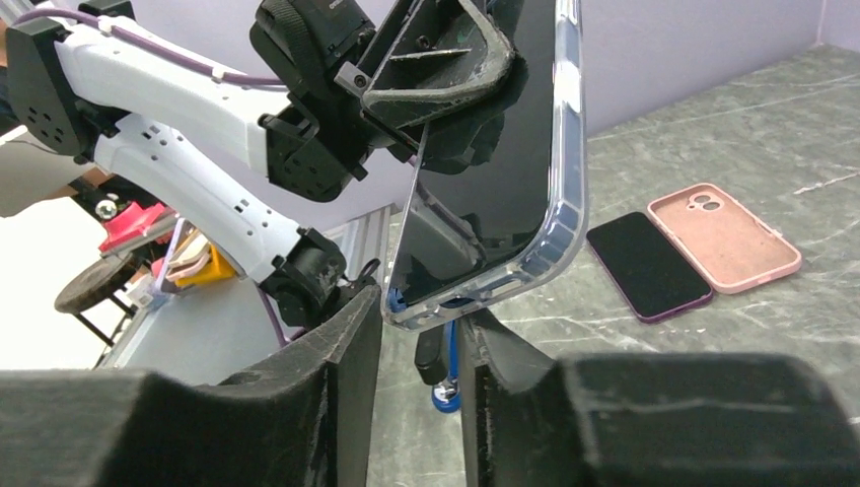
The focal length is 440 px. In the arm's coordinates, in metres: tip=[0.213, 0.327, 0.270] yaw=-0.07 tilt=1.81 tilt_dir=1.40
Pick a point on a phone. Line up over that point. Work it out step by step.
Phone: pixel (491, 193)
Spot straight below the gripper: (421, 296)
Gap right in the picture ≈ 0.035 m
Gap up in the picture ≈ -0.006 m (as if seen from straight overhead; perspective puts the point's pixel above the landing spot)
Picture right, in the arm's axes = (cos(yaw), sin(yaw)) = (cos(-0.07), sin(-0.07)) = (0.998, -0.070)
Picture up, in the arm's axes = (-sin(yaw), cos(yaw)) = (0.070, 0.998)
Move = gap right * picture right + gap up * picture up = 0.035 * (0.998, -0.070) + (-0.006) * (0.070, 0.998) = (0.035, -0.008) m
Target = tip + move = (0.213, 0.327) + (0.035, -0.008) = (0.248, 0.319) m
Length of the move = sqrt(0.035^2 + (-0.008)^2) = 0.036 m
Lined up to begin with (within 0.02 m)? 0.036 >= 0.02, so no
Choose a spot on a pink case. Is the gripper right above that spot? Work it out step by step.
Pink case: pixel (725, 238)
Spot straight below the gripper: (421, 296)
Gap right in the picture ≈ 0.214 m
Gap up in the picture ≈ 0.249 m
Picture right, in the arm's axes = (cos(yaw), sin(yaw)) = (cos(-0.07), sin(-0.07)) = (0.998, -0.070)
Picture up, in the arm's axes = (-sin(yaw), cos(yaw)) = (0.070, 0.998)
Move = gap right * picture right + gap up * picture up = 0.214 * (0.998, -0.070) + 0.249 * (0.070, 0.998) = (0.231, 0.234) m
Target = tip + move = (0.213, 0.327) + (0.231, 0.234) = (0.444, 0.561) m
Length of the move = sqrt(0.231^2 + 0.234^2) = 0.329 m
Lined up (within 0.02 m)? 0.329 >= 0.02, so no
